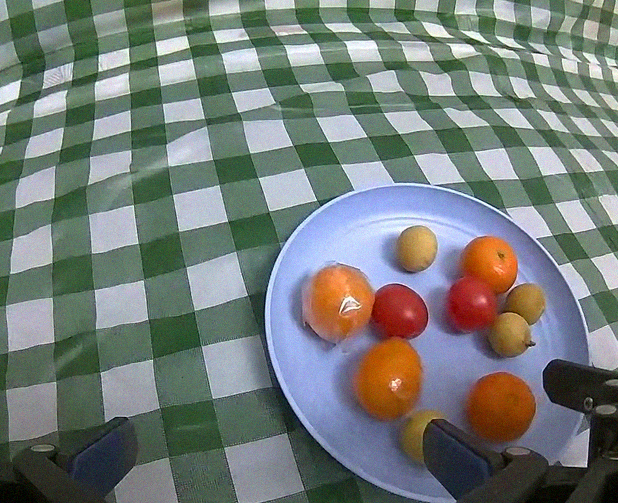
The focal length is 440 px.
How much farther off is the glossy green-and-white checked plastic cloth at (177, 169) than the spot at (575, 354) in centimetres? about 7.2 cm
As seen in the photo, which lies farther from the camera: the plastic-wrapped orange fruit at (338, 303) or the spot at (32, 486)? the plastic-wrapped orange fruit at (338, 303)
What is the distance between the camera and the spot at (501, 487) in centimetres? about 7.2 cm
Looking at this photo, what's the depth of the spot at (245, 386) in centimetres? about 21.6 cm
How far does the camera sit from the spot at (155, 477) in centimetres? about 18.1 cm
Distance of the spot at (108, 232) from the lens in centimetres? about 26.9 cm
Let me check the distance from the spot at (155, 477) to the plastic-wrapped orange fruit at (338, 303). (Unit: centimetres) about 12.5 cm
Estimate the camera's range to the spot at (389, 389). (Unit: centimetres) about 19.5 cm
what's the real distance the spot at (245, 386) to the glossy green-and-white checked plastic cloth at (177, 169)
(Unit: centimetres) about 16.4 cm
